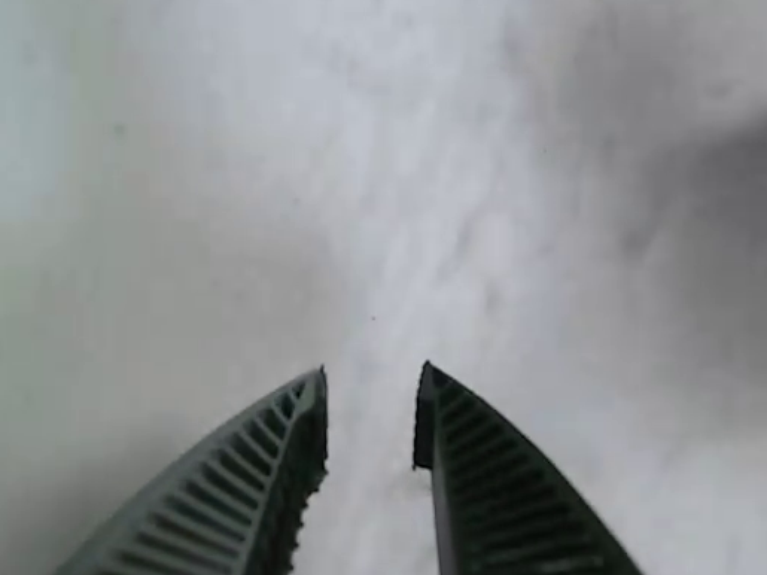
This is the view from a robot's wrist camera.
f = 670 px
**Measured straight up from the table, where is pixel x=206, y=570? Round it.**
9 cm

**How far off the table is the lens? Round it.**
17 cm

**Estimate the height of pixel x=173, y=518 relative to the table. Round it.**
8 cm

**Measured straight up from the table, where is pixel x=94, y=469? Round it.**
0 cm

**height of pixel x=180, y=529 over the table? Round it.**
9 cm

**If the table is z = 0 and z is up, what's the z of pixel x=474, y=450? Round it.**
6 cm

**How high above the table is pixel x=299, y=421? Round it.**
6 cm

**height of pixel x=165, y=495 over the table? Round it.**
8 cm

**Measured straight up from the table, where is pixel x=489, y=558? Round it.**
8 cm

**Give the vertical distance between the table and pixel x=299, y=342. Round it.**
0 cm

